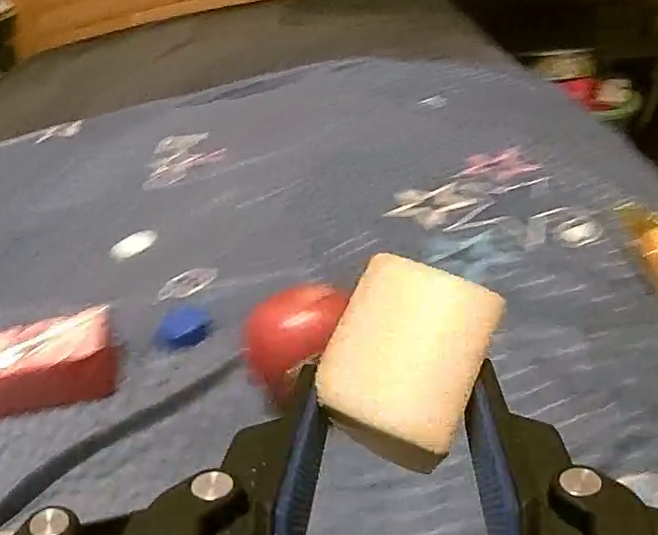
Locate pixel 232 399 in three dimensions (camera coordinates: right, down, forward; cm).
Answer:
(-6.1, 8.2, 33.1)

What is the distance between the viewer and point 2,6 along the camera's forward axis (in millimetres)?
1594

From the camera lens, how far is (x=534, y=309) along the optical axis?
0.339 m

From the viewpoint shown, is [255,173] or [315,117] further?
[315,117]

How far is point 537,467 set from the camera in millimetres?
80

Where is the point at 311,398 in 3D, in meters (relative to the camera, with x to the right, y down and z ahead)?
(-0.004, 0.026, 0.108)

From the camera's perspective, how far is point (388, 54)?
1.026 m

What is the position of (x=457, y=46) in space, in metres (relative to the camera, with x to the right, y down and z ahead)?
(0.254, -0.449, 1.029)

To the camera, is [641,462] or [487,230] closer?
[641,462]

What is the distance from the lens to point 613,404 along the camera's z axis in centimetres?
26.1

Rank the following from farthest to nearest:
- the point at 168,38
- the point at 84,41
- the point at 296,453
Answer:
the point at 84,41
the point at 168,38
the point at 296,453

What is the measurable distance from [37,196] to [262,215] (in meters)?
0.375

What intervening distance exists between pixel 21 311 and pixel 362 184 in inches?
13.90

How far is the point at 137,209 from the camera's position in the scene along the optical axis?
582mm

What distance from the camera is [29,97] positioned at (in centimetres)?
121.3

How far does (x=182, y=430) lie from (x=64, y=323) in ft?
0.412

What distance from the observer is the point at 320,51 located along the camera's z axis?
108.9 centimetres

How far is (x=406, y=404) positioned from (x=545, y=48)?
138.1 centimetres

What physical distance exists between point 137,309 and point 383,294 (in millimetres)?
357

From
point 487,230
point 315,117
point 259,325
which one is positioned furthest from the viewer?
point 315,117

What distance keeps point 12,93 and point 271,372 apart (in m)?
1.457

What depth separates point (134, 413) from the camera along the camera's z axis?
328mm

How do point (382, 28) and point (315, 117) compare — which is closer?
point (315, 117)
